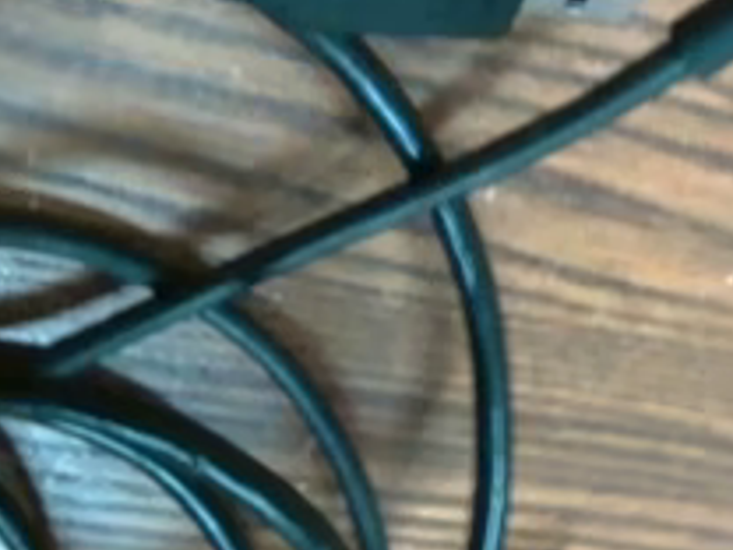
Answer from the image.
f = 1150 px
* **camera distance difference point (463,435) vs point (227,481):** 0.8 inches.
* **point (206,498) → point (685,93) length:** 3.1 inches.
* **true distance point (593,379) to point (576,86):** 1.7 inches.
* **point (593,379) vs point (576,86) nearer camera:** Point (576,86).
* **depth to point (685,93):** 5.7 inches.
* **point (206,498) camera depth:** 5.7 inches.
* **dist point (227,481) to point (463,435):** 1.5 inches.
